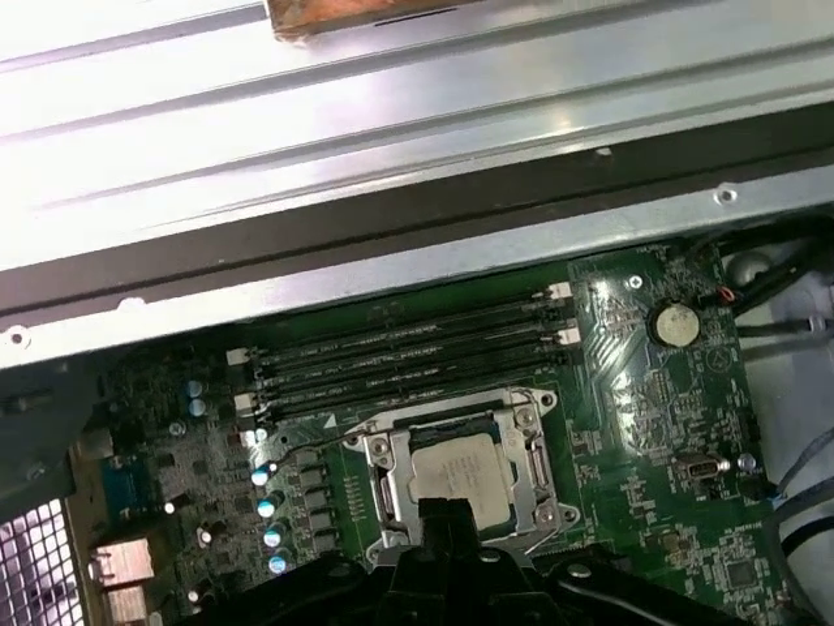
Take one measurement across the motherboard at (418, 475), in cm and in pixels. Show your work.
True size: about 30.2 cm
Endpoints: (110, 518), (755, 428)
Size in pixels = sqrt((755 - 110)^2 + (518 - 428)^2) = 651 px
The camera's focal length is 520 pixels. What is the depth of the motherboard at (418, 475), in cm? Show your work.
Distance from the camera = focal length * true size / size in pixels = 520 * 30.2 / 651 = 24.1 cm
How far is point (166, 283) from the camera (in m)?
0.10
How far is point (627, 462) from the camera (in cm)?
24.5
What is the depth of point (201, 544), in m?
0.24
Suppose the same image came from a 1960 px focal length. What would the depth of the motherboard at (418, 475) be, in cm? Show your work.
Distance from the camera = focal length * true size / size in pixels = 1960 * 30.2 / 651 = 90.9 cm
